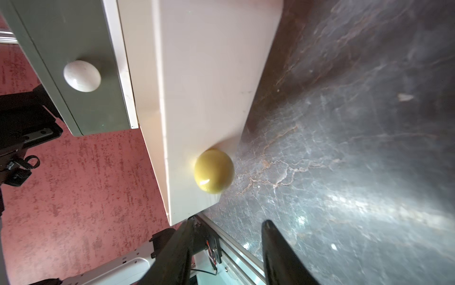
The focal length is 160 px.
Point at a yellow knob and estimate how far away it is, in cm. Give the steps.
Pixel: (213, 170)
Edges: (198, 156), (228, 186)
Apparent span = √((228 - 198)² + (186 - 156)²) = 42 px
Actual span ≈ 2.7 cm
Distance = focal length × actual span / apparent span = 160 × 2.7 / 42 = 10.3 cm
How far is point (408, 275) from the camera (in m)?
0.104
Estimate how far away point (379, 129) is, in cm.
10.4
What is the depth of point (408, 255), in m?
0.102
